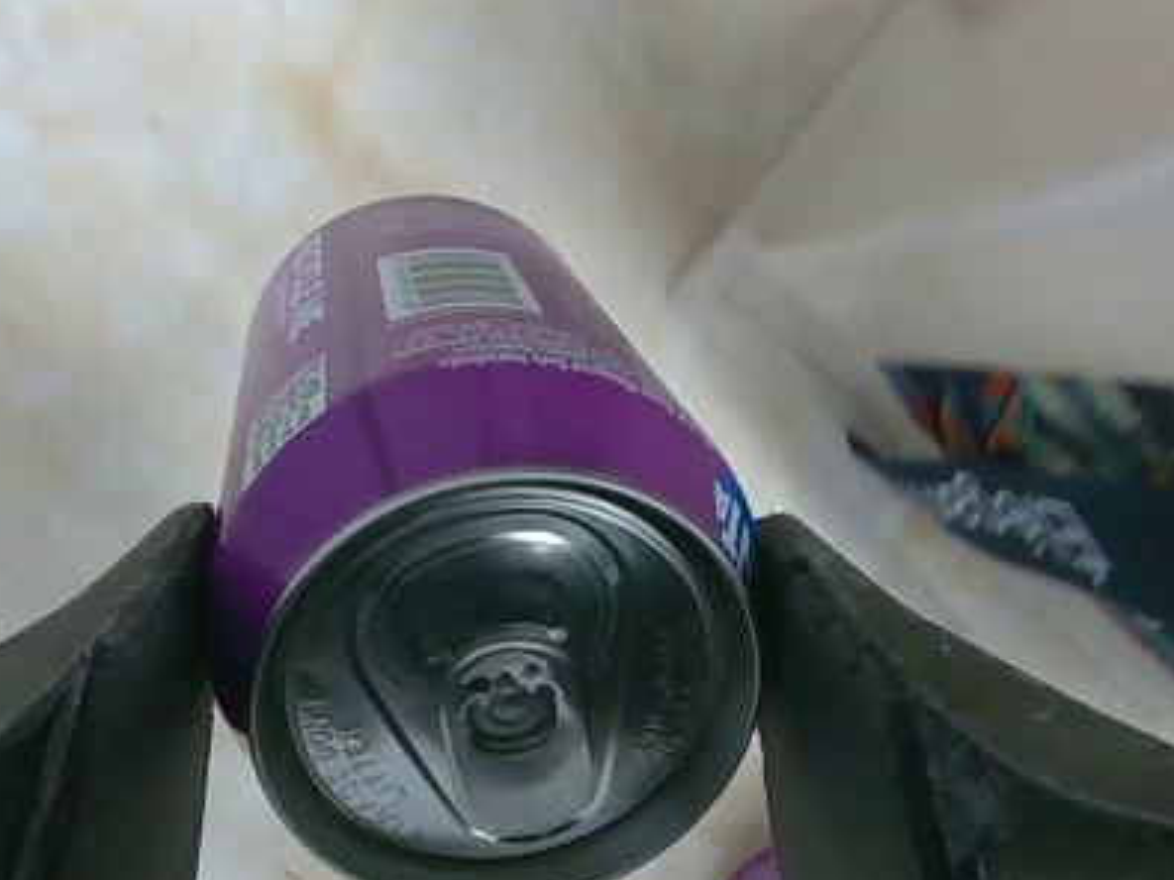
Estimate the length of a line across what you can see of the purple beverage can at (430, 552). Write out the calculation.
Physical size ≈ 5.7 cm
Opposite edges: (215, 552), (750, 552)
Size in pixels = 750 - 215 = 535 px
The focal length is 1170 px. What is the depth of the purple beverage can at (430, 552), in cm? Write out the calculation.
Depth = focal length × physical size / size in pixels = 1170 × 5.7 / 535 = 12.5 cm
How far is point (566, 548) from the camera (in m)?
0.117
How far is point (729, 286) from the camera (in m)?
0.348
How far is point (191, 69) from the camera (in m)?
0.339
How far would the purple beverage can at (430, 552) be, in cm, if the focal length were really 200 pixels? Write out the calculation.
Depth = focal length × physical size / size in pixels = 200 × 5.7 / 535 = 2.1 cm
